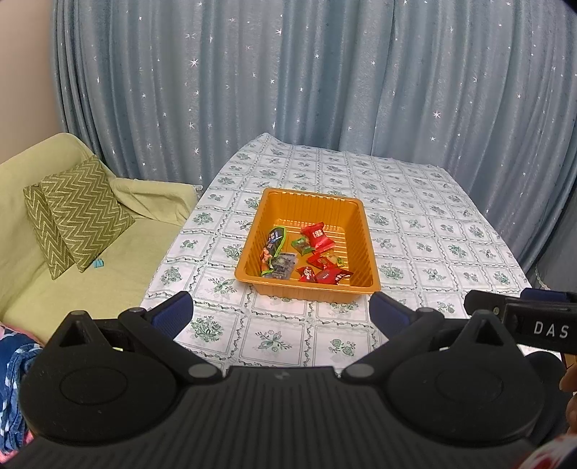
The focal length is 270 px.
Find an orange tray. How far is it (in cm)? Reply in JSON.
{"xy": [310, 207], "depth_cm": 59.1}
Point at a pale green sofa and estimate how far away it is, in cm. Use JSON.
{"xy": [114, 270], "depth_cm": 87.1}
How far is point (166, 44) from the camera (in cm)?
85.2
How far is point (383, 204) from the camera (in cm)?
69.1
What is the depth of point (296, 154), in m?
0.92
